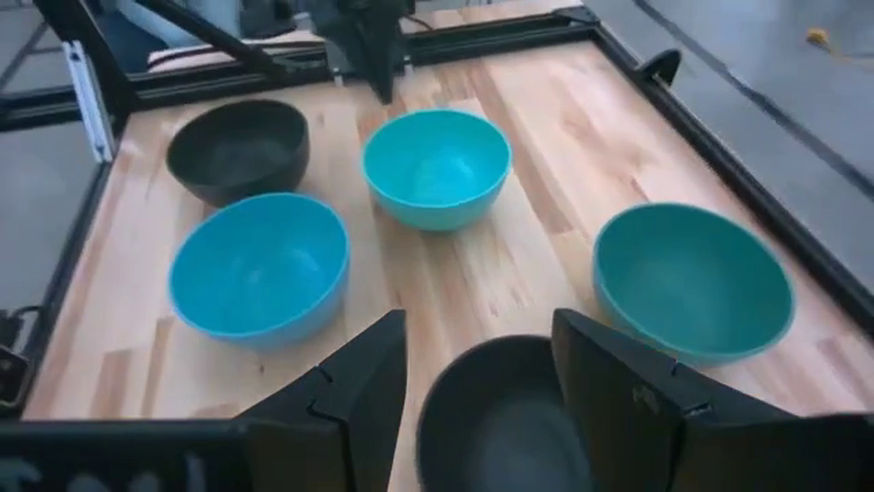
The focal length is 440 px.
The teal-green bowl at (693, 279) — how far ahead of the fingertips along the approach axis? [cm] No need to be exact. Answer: around 27 cm
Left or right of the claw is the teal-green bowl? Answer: right
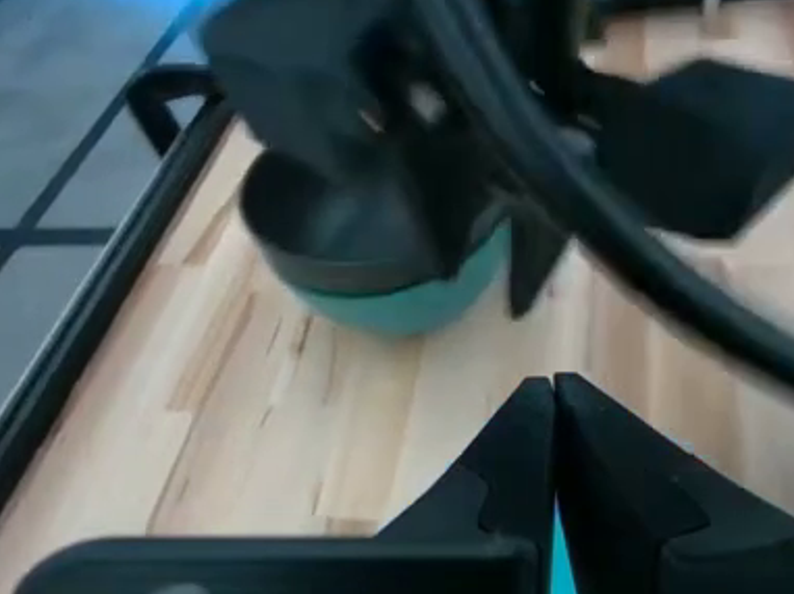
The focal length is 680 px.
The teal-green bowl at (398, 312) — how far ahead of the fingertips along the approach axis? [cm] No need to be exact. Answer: around 23 cm
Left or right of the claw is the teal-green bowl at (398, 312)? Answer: left
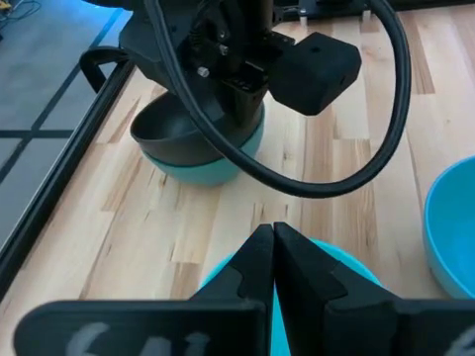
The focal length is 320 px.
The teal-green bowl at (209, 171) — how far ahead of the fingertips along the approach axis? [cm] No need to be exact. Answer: around 24 cm
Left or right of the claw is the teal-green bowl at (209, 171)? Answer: left
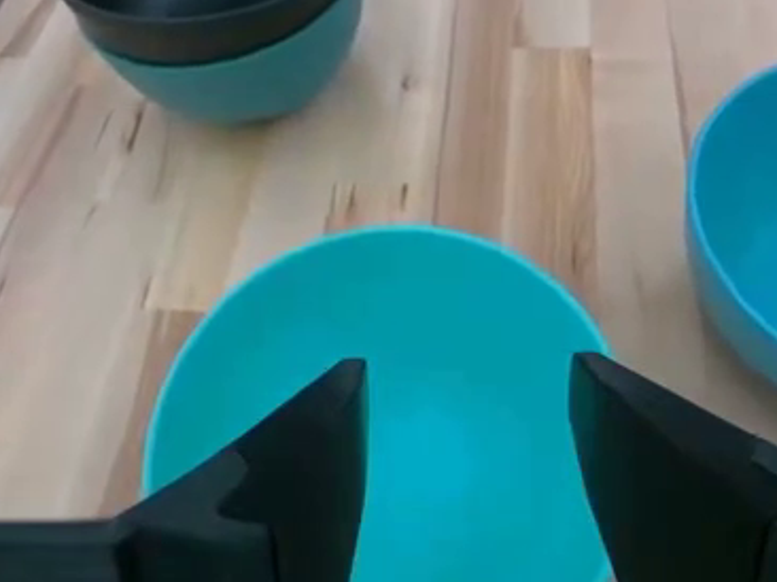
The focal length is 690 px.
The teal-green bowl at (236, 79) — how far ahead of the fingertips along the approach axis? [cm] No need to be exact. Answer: around 23 cm
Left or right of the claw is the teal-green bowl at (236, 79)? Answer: left
